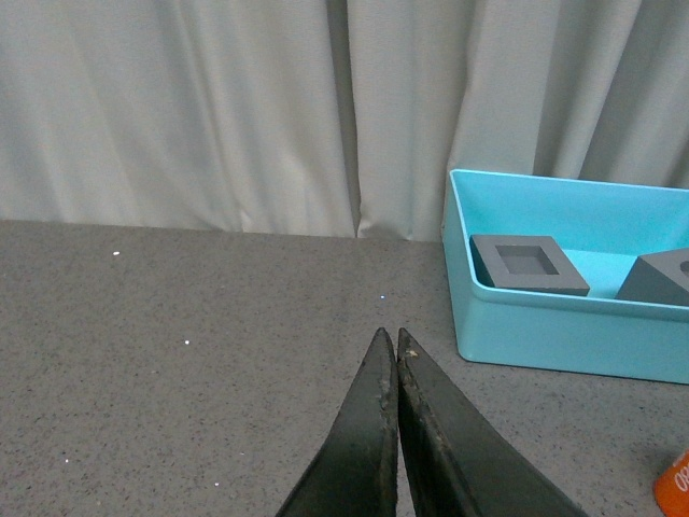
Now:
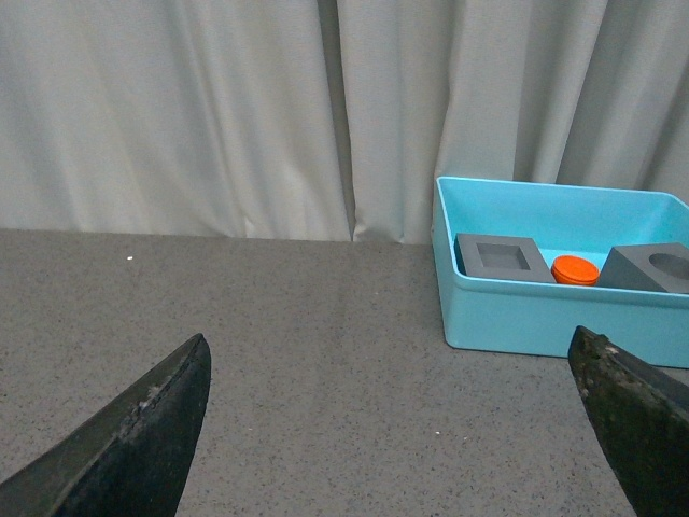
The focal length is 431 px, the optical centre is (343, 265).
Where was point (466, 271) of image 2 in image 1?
[485, 281]
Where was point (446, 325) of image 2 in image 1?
[459, 336]
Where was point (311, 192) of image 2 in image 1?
[313, 184]
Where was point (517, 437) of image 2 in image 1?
[539, 468]
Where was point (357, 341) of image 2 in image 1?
[362, 352]
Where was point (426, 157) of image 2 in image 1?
[439, 148]
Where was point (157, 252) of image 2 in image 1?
[146, 247]
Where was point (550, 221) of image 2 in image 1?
[571, 219]
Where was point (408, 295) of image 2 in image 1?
[417, 299]
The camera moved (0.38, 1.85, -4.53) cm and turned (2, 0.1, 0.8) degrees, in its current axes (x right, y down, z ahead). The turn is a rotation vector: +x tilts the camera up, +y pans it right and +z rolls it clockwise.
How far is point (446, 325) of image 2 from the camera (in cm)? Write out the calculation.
Match in image 1: (459, 336)
Lens distortion: small
Without the rotation = (459, 336) rotated by (-2, -0.1, -0.8) degrees = (460, 350)
Shift in y = 350 − 325 = 25 px
Pixels from centre = 350 − 265 = 85 px
Depth = (focal length × move down − pixels from centre × move ahead) ÷ shift = (431 × 1.85 − 85 × (-4.53)) ÷ 25 = (797.35 − (-385.05)) ÷ 25 = 1182.4 ÷ 25 = 47.3 cm
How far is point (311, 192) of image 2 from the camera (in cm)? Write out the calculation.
Match in image 1: (313, 184)
Lens distortion: small
Without the rotation = (313, 184) rotated by (-2, -0.1, -0.8) degrees = (311, 200)
Shift in y = 200 − 192 = 8 px, too small to triangulate
Depth ≈ 62.0 cm
